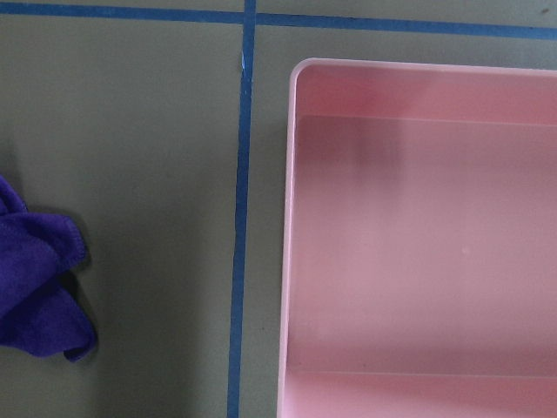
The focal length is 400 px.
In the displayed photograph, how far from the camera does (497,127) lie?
344 mm

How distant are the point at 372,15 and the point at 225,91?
142 millimetres

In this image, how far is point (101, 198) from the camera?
343 mm

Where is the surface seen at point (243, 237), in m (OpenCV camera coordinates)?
(-0.031, 0.025, 0.345)

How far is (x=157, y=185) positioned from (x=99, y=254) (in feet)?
0.254

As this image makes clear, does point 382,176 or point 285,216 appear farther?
point 382,176

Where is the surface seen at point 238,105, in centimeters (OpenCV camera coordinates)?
(-3.6, -8.7, 34.4)

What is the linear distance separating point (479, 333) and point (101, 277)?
0.328m

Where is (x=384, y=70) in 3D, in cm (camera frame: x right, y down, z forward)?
(6.4, -8.4, 24.8)

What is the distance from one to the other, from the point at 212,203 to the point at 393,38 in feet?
0.692

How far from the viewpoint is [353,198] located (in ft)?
1.129

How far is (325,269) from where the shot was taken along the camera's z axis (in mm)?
344

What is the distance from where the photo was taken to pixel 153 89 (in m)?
0.343

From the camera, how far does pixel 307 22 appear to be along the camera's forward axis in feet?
1.134

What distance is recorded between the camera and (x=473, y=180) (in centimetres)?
34.5

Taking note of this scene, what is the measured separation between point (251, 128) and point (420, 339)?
23.2 centimetres

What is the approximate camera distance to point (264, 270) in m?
0.345

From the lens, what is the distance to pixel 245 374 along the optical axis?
1.132ft

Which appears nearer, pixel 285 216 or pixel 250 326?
pixel 285 216

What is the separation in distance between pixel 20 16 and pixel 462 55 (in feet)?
1.247
